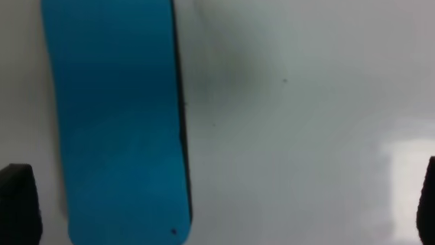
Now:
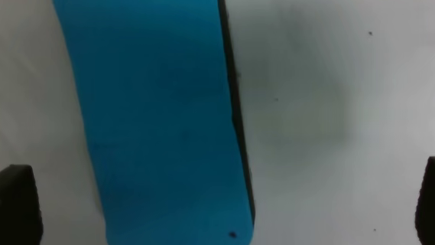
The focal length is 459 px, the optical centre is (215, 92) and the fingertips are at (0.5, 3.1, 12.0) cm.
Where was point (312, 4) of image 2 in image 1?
[244, 56]
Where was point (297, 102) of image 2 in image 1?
[231, 128]
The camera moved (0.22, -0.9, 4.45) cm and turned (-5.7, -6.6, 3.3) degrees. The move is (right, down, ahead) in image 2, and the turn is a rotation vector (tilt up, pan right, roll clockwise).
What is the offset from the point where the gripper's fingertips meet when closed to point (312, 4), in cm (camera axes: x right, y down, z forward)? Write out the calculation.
Match in image 1: (244, 56)
Lens distortion: small
Without the rotation = (244, 56) rotated by (5.7, 6.6, -3.3) degrees = (295, 5)
Disparity in x = 295 - 312 = -17 px
Pixels from centre = 295 - 215 = 80 px
Depth = (focal length × move right - pixels from centre × move ahead) / disparity = (459 × 0.22 - 80 × 4.45) / (-17) = (100.98 - 356) / (-17) = -255.02 / (-17) = 15.0 cm
Right of the camera = (x - centre x) × depth / focal length = (312 - 215) × 15.0 / 459 = 3.2 cm
Down from the camera = (y - centre y) × depth / focal length = (4 - 92) × 15.0 / 459 = -2.9 cm
From the fingertips = (right, down, depth) - fingertips = (3.2, -2.9, 15.0) - (0.5, 3.1, 12.0) = (2.7, -6.0, 3.0) cm
Between the fingers? no
